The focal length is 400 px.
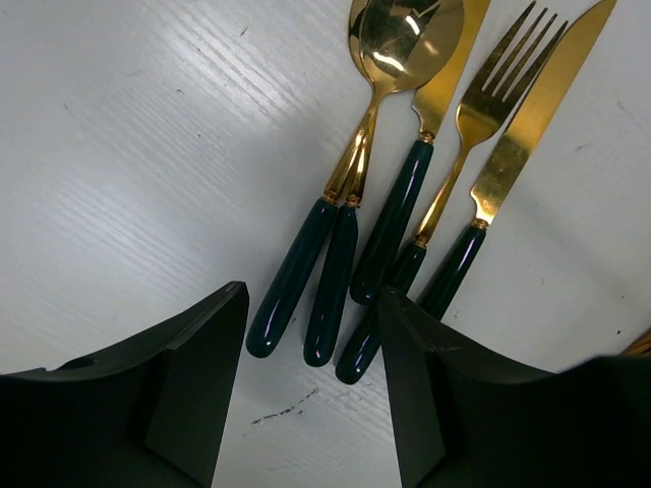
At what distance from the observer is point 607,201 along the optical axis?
0.200 meters

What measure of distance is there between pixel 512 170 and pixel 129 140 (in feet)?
0.578

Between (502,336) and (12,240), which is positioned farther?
(502,336)

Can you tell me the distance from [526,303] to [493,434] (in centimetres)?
17.8

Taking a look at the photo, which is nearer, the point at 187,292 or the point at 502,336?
the point at 187,292

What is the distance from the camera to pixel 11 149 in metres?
0.172

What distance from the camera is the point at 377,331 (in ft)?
0.652

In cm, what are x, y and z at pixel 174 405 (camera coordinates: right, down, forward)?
(-3.1, 3.2, 8.2)

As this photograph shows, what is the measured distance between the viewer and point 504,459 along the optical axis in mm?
52

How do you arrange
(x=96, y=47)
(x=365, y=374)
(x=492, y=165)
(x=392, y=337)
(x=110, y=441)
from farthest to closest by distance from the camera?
1. (x=365, y=374)
2. (x=492, y=165)
3. (x=96, y=47)
4. (x=392, y=337)
5. (x=110, y=441)

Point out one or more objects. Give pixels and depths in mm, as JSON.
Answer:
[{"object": "fork", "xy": [486, 97], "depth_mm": 181}]

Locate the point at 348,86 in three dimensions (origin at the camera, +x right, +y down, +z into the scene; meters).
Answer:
(0.010, -0.071, 0.176)

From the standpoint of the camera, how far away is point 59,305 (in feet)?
0.626

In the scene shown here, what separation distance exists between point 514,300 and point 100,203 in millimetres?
210

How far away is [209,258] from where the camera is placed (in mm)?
191

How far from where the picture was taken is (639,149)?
195mm

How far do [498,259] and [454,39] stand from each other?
107 mm

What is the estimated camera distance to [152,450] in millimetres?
72
